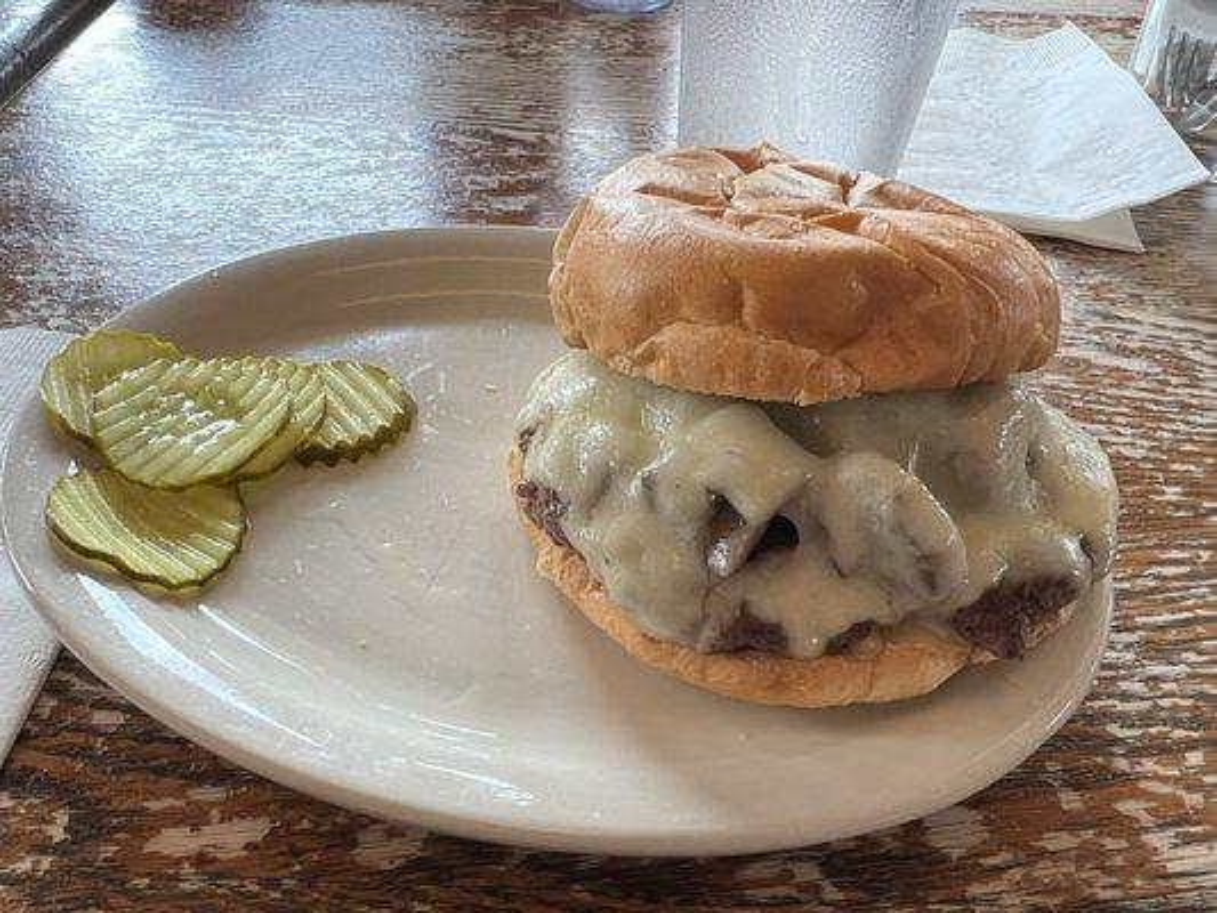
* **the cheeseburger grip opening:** 0.114 m
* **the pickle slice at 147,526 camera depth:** 0.405 m
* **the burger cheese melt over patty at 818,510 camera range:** 0.375 m
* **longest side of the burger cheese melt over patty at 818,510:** 0.122 m
